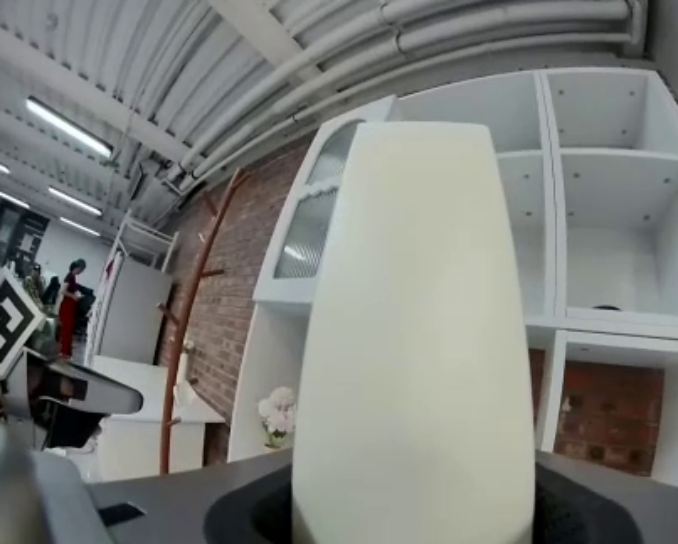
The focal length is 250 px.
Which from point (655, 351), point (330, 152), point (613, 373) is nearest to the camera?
point (655, 351)

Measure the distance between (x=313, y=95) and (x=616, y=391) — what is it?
2156mm

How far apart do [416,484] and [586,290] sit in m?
0.612

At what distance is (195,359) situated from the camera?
5.339 feet

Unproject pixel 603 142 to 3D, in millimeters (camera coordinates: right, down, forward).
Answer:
(689, -423, 451)

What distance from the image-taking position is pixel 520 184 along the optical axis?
1.424 feet

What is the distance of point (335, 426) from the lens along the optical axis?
6.9cm

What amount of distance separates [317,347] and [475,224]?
72 millimetres

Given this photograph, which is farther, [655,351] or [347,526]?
[655,351]

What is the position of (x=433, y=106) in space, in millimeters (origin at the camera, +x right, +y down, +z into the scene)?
(239, -492, 667)

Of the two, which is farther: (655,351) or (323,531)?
(655,351)

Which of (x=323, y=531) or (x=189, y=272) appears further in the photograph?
(x=189, y=272)

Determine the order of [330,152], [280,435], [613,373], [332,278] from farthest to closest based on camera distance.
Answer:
1. [330,152]
2. [280,435]
3. [613,373]
4. [332,278]

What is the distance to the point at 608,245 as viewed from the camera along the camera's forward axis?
38.2 centimetres

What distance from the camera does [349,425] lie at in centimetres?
6.9

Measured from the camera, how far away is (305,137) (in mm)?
1815

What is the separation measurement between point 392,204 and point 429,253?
26 mm

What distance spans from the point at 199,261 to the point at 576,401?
116.6cm

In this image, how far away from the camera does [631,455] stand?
0.212 metres

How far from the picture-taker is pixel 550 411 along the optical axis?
0.210 metres

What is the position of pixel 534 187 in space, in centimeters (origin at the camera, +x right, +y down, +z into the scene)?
(38.2, -19.5, 42.2)

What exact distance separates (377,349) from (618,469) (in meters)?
0.701

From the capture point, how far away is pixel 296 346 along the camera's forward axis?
0.799 m
